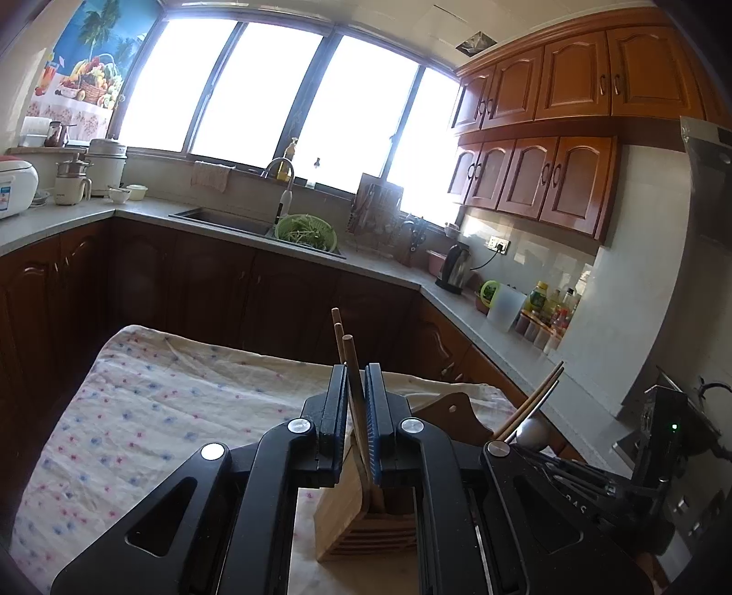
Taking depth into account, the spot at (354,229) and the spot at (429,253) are 0.48 m apart.
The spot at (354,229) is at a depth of 1.47 m.
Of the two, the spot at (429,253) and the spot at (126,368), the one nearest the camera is the spot at (126,368).
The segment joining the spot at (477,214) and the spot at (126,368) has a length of 2.02 m.
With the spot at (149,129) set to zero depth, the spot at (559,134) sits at -0.48 m.
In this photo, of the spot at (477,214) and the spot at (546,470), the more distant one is the spot at (477,214).
